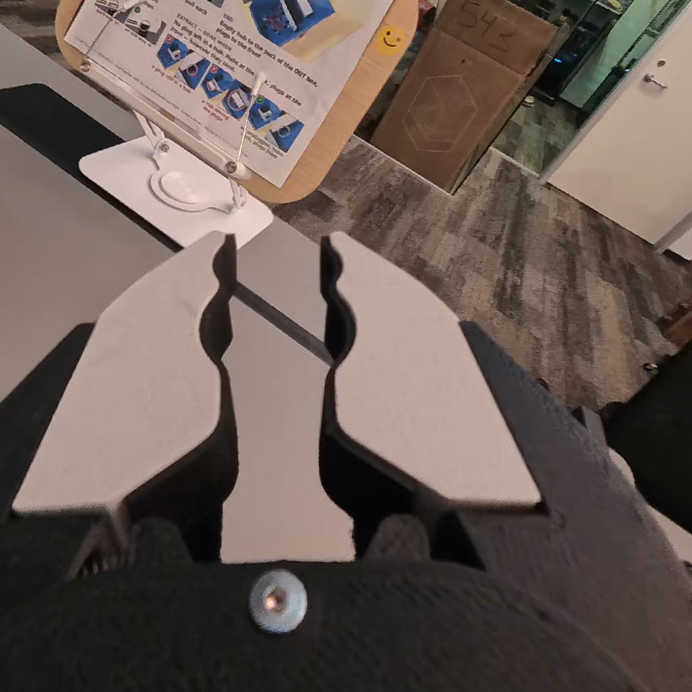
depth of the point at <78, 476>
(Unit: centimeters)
6.6 cm

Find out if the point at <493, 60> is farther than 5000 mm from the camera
no

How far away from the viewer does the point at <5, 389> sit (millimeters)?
355 mm

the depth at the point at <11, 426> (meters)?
0.071 m

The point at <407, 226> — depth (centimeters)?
234.0 cm

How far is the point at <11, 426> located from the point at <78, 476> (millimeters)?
16 mm

